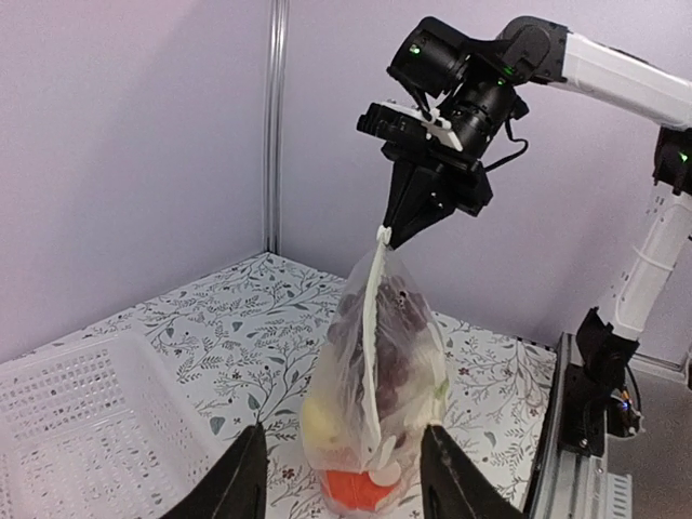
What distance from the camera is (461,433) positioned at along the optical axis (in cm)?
41.7

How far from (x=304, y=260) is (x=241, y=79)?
0.467m

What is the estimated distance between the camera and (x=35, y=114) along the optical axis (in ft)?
1.320

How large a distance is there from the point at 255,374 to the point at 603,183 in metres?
0.653

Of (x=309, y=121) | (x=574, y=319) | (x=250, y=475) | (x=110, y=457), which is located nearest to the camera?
(x=250, y=475)

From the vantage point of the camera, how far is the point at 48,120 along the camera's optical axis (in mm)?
425

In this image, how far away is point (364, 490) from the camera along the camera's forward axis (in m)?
0.264

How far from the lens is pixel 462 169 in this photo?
297 mm

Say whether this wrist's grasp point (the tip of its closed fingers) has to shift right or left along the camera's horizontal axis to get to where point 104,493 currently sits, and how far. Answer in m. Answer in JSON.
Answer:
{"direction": "left", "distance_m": 0.255}

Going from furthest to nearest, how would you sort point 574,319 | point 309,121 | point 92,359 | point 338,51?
point 309,121, point 338,51, point 574,319, point 92,359

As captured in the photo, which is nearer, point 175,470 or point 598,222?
point 175,470

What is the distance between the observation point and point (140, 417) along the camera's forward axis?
1.272ft

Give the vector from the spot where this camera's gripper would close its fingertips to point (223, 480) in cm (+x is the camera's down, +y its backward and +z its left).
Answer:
(-0.5, 2.9, 2.5)

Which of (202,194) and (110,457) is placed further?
(202,194)

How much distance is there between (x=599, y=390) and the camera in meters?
0.396

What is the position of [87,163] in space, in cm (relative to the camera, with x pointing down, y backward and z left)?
(-15.4, -50.6, 43.1)

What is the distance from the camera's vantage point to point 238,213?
2.790 ft

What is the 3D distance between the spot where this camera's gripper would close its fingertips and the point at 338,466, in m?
0.205

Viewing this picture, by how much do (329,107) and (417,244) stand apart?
35.8cm

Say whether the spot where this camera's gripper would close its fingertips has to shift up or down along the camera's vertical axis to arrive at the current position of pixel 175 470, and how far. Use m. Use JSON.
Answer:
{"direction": "down", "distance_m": 0.187}

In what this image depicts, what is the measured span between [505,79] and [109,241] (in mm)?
660

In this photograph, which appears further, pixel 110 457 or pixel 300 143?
pixel 300 143

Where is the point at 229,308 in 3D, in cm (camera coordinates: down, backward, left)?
(10.0, -66.2, 21.1)

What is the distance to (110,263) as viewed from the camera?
591mm

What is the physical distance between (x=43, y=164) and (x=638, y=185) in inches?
38.91

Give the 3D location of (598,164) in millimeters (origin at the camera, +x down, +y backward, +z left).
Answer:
(-156, -522, -443)

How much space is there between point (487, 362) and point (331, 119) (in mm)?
587
